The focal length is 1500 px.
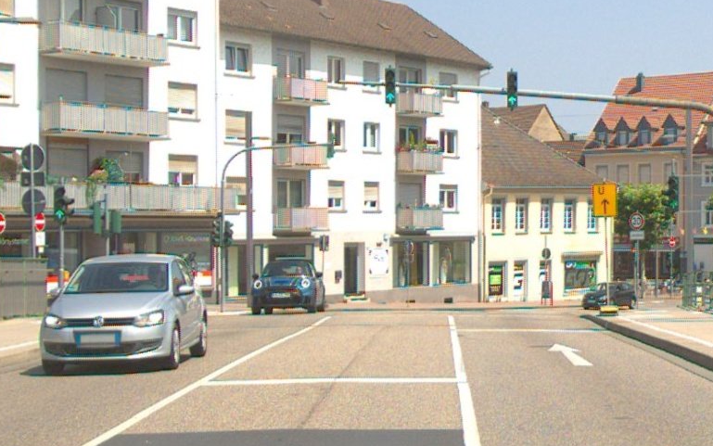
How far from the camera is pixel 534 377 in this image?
1729cm

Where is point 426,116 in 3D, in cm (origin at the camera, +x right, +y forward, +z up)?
(365, 7728, 522)

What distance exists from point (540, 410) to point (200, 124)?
50839mm

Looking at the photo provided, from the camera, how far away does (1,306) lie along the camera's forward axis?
32753 millimetres

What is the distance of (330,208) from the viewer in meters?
72.6

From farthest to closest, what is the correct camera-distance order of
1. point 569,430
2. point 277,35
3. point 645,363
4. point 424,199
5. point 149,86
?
point 424,199, point 277,35, point 149,86, point 645,363, point 569,430

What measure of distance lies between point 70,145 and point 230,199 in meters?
7.54

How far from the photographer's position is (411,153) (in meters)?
76.0

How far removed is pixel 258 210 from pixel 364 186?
7.84 metres

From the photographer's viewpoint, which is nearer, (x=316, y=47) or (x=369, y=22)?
(x=316, y=47)

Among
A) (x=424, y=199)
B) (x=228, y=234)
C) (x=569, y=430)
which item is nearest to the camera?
(x=569, y=430)

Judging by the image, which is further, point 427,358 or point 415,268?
point 415,268

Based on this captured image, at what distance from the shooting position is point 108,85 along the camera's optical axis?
6005 cm

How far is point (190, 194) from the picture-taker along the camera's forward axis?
61480mm

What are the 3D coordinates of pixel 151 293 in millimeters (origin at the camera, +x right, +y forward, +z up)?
(-2659, 20146, -885)

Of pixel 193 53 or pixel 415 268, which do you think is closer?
pixel 193 53

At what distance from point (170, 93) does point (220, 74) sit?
2847 millimetres

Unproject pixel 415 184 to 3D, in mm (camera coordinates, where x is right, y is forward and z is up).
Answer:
(3095, 77981, 1891)

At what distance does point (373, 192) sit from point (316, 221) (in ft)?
20.1

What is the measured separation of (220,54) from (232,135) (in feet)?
13.6

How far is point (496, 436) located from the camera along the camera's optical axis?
39.4 feet

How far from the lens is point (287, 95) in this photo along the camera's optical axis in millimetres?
68678

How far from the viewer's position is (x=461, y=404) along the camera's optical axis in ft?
47.1
